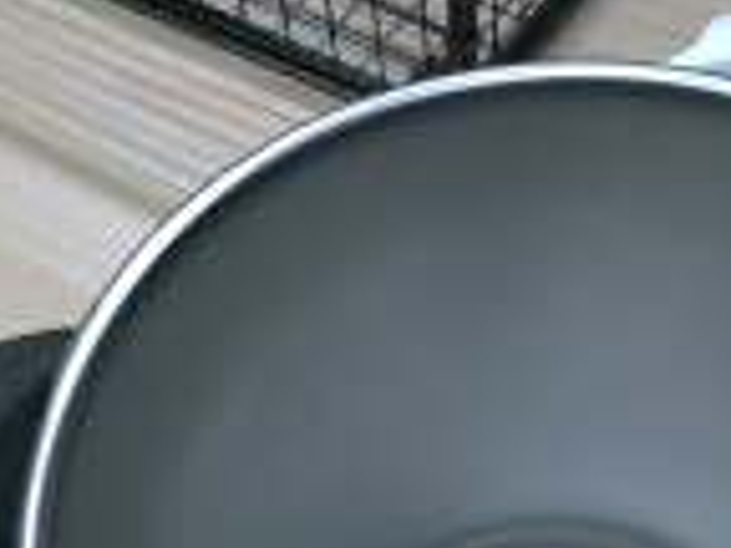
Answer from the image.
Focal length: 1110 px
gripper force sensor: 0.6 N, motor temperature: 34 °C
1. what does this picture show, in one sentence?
it's a close-up of a dark, round, silver-rimmed pan or bowl on a wood-grain surface, with some black wire mesh behind it.
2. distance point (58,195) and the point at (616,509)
18.3 cm.
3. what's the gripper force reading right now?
0.6 N
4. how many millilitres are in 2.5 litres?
2500 millilitres
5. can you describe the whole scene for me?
a big round dark grey pan or bowl with a shiny silver rim fills most of the view, and it looks empty. it's sitting on a light surface with a wood-grain look. behind it there's part of a black wire mesh object, with something dark at the left edge and a bit of something pale at the top right.
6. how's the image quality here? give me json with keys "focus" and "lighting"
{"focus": "soft and a bit blurry", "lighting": "bright enough to see clearly, with a highlight along the rim"}
